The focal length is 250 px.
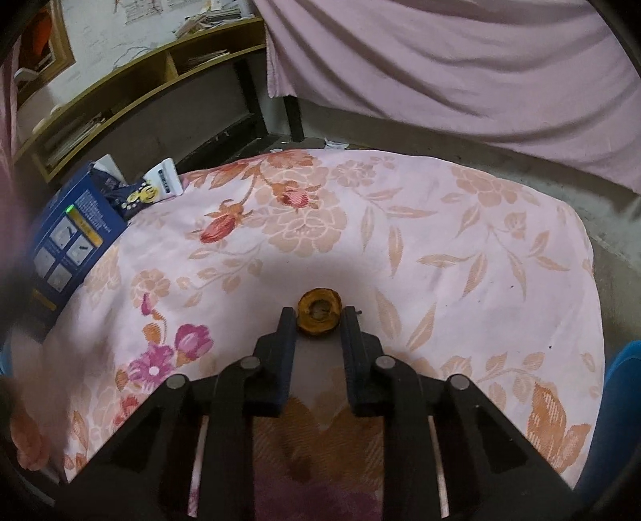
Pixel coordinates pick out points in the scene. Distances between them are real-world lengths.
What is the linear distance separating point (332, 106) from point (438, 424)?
106.5 cm

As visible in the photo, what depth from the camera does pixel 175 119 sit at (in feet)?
3.025

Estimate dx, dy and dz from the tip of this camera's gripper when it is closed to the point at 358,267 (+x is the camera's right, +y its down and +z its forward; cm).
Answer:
(2.5, -2.9, 1.7)

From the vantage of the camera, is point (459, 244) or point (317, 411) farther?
point (459, 244)

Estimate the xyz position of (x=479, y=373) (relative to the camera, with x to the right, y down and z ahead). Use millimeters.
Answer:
(79, 57, 89)

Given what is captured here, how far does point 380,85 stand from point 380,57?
0.360 ft

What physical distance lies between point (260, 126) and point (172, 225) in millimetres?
1375

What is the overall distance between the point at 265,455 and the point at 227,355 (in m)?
0.053

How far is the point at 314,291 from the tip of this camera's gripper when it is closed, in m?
0.017

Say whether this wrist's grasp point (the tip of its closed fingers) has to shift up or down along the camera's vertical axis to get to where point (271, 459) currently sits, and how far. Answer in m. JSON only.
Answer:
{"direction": "down", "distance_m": 0.047}

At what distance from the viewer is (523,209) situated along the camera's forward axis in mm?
129

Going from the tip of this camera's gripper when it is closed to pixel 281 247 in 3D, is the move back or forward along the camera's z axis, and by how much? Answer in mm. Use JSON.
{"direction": "forward", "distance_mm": 32}

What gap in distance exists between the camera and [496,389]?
80 millimetres

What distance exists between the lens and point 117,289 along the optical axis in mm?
144

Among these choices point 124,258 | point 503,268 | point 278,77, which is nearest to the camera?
point 503,268

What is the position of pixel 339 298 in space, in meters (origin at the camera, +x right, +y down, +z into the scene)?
(0.012, 0.023, 0.127)

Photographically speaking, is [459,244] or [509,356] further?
[459,244]

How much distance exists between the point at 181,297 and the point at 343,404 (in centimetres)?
11.0

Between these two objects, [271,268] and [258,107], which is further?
[258,107]

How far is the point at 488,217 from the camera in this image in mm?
137

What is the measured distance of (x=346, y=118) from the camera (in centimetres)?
102.7

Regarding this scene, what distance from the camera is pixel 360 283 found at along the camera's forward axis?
0.139 m

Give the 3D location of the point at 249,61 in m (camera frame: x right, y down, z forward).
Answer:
(-0.356, -1.047, 0.992)

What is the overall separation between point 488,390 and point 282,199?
0.611ft

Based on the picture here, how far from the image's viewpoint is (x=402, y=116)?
0.762m

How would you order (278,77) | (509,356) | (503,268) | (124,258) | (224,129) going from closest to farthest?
(509,356)
(503,268)
(124,258)
(278,77)
(224,129)

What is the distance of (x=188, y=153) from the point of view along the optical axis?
1.073 m
